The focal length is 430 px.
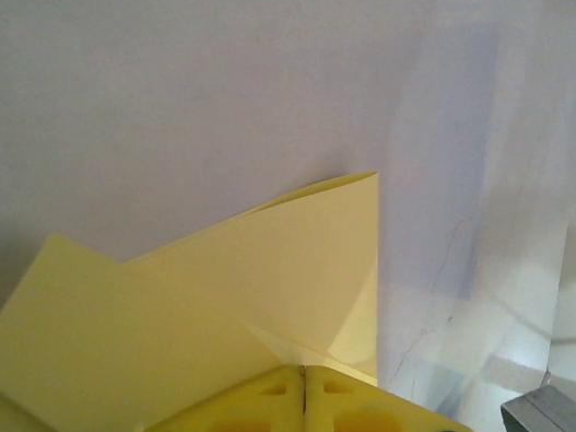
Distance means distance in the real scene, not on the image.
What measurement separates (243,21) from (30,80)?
0.121ft

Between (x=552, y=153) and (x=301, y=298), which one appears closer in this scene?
(x=301, y=298)

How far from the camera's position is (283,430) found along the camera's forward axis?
0.213 ft

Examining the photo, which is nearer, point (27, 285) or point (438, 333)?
point (27, 285)

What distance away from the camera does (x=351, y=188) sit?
101 mm

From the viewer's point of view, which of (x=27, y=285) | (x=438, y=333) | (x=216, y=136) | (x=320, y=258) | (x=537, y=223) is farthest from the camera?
(x=537, y=223)

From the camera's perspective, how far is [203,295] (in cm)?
7.3

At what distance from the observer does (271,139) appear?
0.273ft

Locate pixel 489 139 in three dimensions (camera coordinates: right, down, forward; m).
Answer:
(0.093, -0.035, 0.197)

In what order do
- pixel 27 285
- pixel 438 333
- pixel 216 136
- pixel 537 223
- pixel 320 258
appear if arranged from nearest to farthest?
pixel 27 285
pixel 216 136
pixel 320 258
pixel 438 333
pixel 537 223

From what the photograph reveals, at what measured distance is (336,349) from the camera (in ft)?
0.351

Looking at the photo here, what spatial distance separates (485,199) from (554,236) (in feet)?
0.940

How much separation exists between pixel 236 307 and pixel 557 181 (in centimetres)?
40.5

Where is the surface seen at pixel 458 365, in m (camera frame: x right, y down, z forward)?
(0.085, 0.075, 0.209)

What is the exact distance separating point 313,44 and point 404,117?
47 mm

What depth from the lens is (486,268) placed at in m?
0.227

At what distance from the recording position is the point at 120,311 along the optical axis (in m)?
0.062

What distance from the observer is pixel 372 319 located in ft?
0.390

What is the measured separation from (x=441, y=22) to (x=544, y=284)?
1.235 feet

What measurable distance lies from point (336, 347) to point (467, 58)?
12.0 centimetres

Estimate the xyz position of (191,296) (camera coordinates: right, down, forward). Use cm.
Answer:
(-1.6, 1.3, 7.1)

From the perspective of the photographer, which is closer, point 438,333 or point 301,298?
point 301,298

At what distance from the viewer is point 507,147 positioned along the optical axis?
22.7 centimetres
